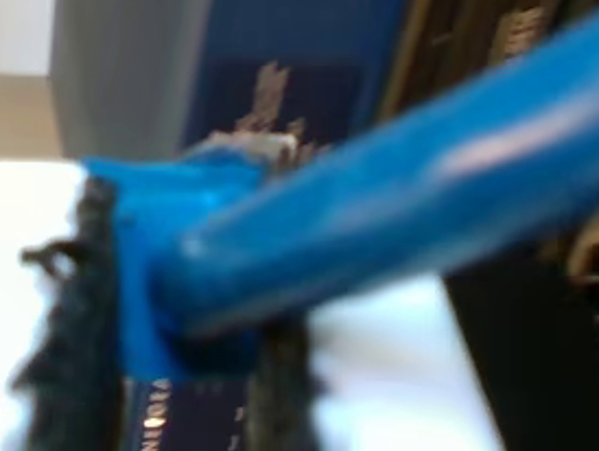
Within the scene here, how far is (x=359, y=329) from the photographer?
86mm

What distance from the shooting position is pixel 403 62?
12.45 inches

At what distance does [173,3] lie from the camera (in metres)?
0.331

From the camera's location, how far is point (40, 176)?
4.08 inches

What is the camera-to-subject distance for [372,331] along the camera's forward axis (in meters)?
0.086

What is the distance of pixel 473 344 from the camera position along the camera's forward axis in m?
0.086

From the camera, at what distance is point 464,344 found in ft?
0.280

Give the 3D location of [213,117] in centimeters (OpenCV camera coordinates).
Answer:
(-2.1, -2.6, 32.0)

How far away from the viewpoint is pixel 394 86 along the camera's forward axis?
0.320 m
